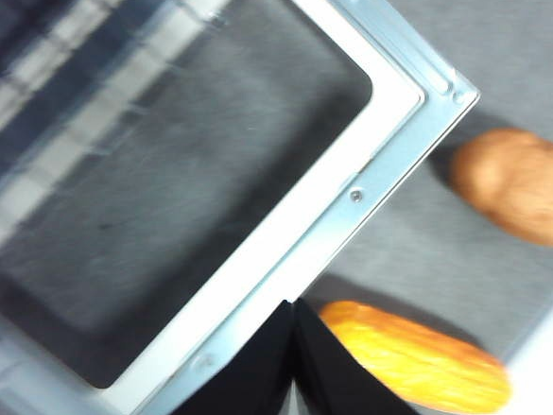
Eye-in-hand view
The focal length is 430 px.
Point (124, 265) is how far from the camera? 264 millimeters
Which is the more distant of point (335, 202) and point (507, 307)? point (507, 307)
Any idea how far point (124, 265) is from point (250, 199)? 85 millimeters
